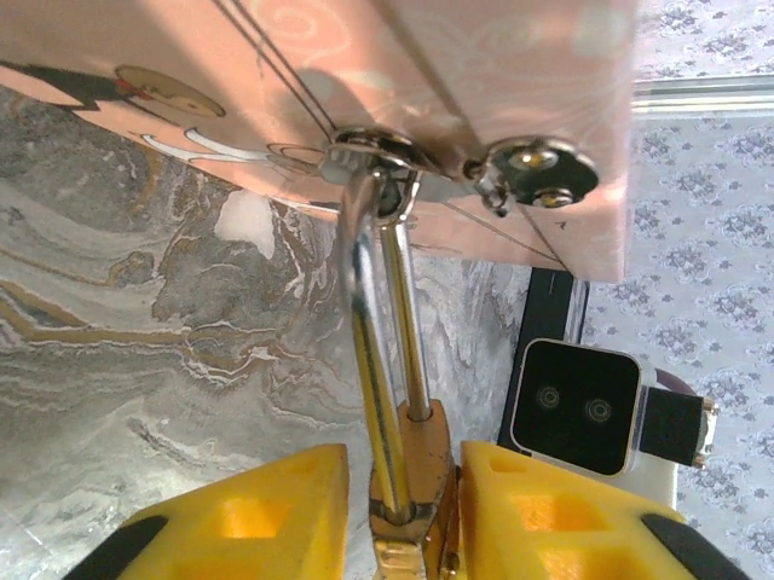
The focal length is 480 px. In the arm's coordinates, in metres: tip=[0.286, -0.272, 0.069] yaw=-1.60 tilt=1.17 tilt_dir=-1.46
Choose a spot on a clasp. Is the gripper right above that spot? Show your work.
Clasp: at (377, 148)
Where the gripper would land: (192, 406)
Error right in the image ~ -0.014 m, ignoring height (the point only appears right of the landing spot because of the viewpoint)
Error up in the image ~ 0.061 m
Image right, in the arm's axes = (cos(yaw), sin(yaw)) = (cos(-1.60), sin(-1.60)) = (-0.029, -1.000)
Image up, in the arm's axes = (-sin(yaw), cos(yaw)) = (1.000, -0.029)
Move = error right * image right + error up * image up = -0.014 * (-0.029, -1.000) + 0.061 * (1.000, -0.029) = (0.061, 0.012) m
Goal = tip + move = (0.286, -0.272) + (0.061, 0.012) = (0.347, -0.260) m
Length of the move = sqrt(0.061**2 + 0.012**2) = 0.062 m
Lined up (within 0.02 m)? 0.062 >= 0.02, so no
